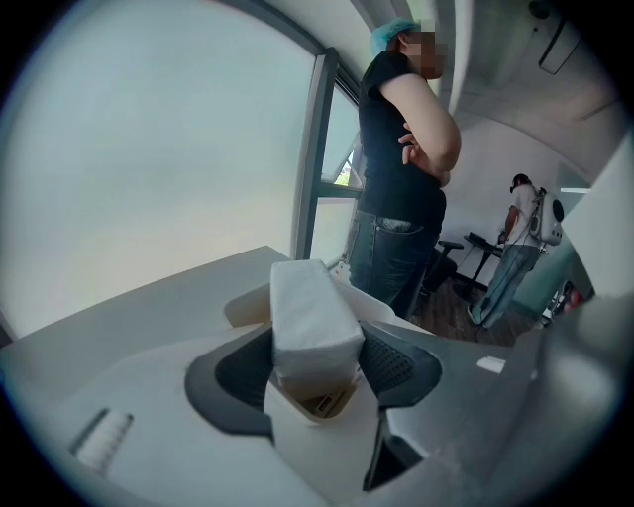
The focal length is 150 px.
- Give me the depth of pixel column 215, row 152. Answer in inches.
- About 17.9 in
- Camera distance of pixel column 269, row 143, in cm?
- About 61.6 cm
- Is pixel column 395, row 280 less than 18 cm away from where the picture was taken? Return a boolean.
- False
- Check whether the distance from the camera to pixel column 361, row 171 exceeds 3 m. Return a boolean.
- False
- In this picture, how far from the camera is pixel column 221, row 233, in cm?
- About 61.2 cm
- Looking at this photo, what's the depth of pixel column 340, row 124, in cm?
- About 103.2 cm
